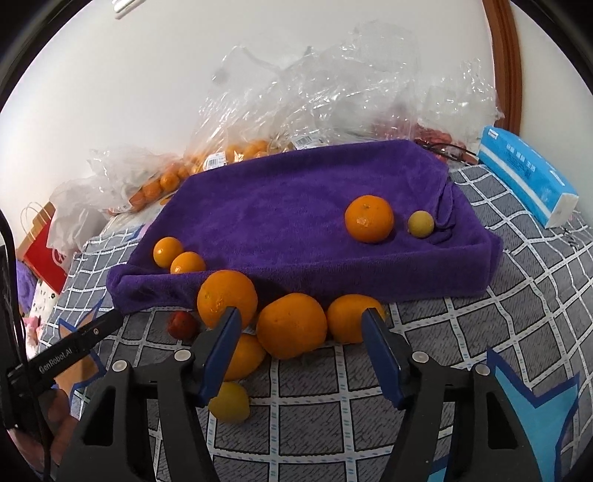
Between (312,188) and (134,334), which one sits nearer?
(134,334)

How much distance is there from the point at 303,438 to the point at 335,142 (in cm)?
32.4

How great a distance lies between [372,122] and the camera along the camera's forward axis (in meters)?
0.271

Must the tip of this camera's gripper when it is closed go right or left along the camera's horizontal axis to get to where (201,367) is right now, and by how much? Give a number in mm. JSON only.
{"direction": "left", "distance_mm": 36}

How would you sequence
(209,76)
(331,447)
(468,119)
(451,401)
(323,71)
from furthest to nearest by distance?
(209,76) > (468,119) > (323,71) > (331,447) > (451,401)

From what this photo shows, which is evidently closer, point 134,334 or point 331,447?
point 331,447

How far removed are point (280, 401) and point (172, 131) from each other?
523 mm

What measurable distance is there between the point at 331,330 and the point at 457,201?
153 millimetres

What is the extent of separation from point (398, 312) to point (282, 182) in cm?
21.8

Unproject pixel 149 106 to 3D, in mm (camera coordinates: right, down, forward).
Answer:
(-333, -320, 344)

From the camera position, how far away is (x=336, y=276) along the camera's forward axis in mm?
140

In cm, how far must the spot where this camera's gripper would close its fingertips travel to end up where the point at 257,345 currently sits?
3.5

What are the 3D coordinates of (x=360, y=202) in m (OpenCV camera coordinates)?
(0.049, -0.040, 0.180)

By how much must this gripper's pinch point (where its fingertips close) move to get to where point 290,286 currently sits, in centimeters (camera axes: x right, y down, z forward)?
(-0.8, -1.4, 1.7)

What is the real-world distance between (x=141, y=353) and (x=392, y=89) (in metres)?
0.402

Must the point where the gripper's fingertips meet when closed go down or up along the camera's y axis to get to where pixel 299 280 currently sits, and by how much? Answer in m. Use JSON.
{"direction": "up", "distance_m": 0.019}

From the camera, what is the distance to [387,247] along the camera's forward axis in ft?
0.590

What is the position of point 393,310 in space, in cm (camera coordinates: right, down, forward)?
(6.4, 4.0, 14.7)

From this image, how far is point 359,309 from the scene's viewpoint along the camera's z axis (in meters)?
0.126

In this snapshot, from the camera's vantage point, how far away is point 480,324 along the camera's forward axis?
116mm

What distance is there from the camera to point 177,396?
5.2cm

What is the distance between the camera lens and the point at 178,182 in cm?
38.9

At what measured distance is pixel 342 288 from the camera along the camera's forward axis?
0.473 ft

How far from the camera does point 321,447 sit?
0.300ft

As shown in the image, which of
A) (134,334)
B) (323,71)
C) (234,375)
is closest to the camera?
(234,375)

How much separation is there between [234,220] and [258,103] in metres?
0.223

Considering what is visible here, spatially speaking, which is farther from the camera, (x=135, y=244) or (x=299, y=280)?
(x=135, y=244)
